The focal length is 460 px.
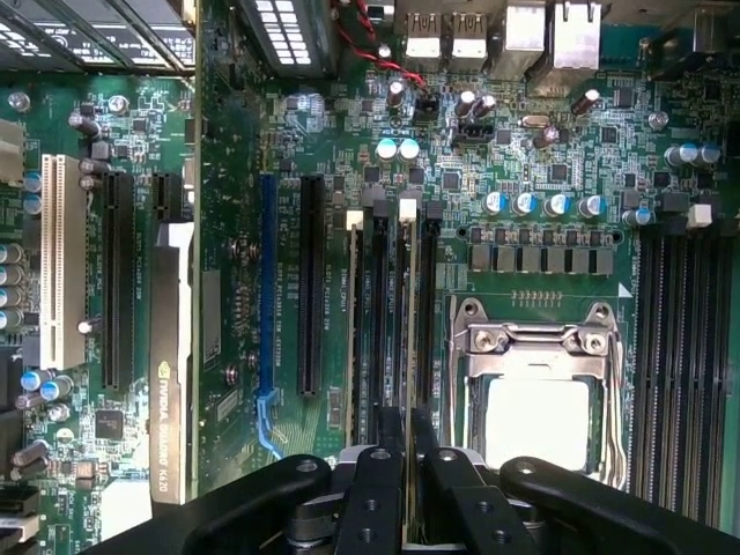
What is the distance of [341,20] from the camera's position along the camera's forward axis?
0.170m

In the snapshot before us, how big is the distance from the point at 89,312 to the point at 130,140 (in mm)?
76

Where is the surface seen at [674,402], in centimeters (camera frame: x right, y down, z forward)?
(13.1, 5.2, 19.3)

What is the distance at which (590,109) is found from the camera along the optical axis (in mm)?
191

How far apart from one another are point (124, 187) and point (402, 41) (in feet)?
0.422

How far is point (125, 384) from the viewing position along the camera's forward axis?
191 millimetres

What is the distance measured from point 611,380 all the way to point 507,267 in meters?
0.066

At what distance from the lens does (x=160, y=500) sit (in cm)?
12.5

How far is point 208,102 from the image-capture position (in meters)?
0.125

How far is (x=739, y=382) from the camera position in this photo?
0.195 metres

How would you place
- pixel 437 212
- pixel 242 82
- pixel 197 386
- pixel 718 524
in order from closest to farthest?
pixel 197 386 < pixel 242 82 < pixel 437 212 < pixel 718 524

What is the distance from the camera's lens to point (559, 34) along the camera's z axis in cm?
16.1

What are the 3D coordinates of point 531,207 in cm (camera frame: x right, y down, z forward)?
(6.6, -3.0, 18.4)

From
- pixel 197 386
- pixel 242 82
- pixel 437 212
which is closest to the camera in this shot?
pixel 197 386

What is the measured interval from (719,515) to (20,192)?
12.99 inches

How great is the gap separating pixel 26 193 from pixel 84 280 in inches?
1.74

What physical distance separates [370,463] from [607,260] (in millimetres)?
137

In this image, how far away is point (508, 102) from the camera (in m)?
0.191

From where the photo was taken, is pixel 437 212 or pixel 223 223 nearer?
pixel 223 223

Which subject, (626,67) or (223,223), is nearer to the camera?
(223,223)

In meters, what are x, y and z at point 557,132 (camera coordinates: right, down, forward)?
(0.075, -0.059, 0.179)

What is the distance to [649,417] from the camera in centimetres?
19.3
